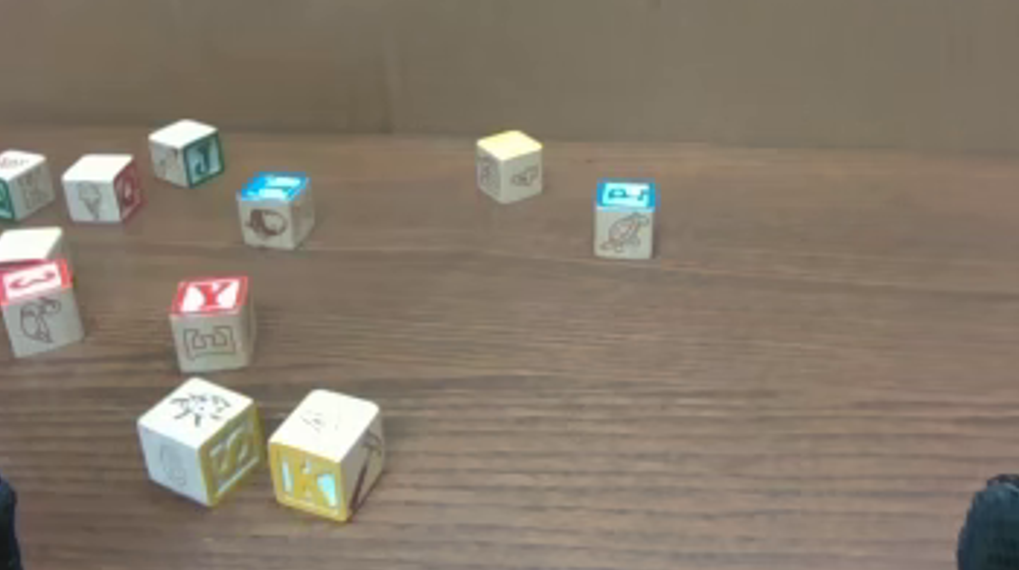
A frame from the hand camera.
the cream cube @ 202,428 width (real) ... 4cm
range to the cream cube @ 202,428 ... 34cm
